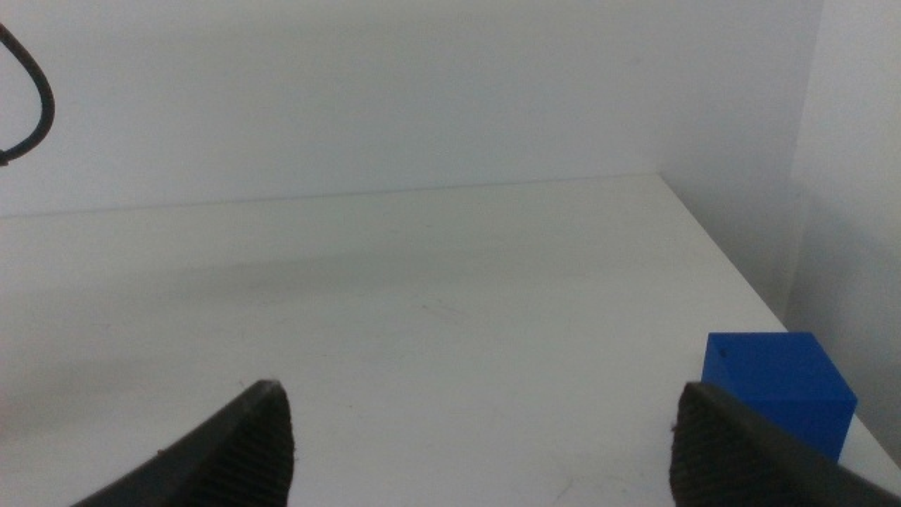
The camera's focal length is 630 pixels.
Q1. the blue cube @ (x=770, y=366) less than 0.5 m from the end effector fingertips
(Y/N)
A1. Y

